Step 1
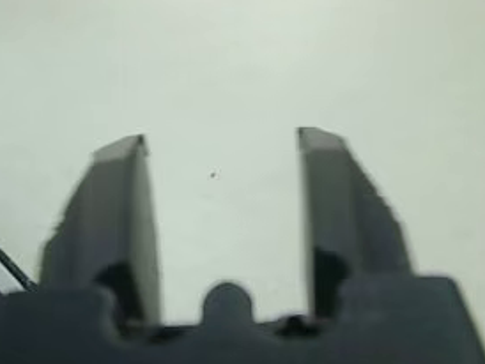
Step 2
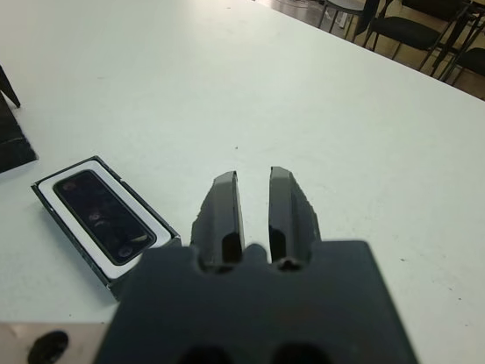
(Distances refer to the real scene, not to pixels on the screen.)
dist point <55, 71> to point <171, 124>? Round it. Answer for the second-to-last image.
About 8 cm
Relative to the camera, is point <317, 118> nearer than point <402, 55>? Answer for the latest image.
Yep
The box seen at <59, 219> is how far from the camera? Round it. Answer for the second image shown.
About 17 cm
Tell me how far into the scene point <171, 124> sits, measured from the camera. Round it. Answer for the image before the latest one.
About 30 cm
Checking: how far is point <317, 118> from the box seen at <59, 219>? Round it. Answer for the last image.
About 28 cm
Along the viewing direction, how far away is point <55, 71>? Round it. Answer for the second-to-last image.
About 32 cm
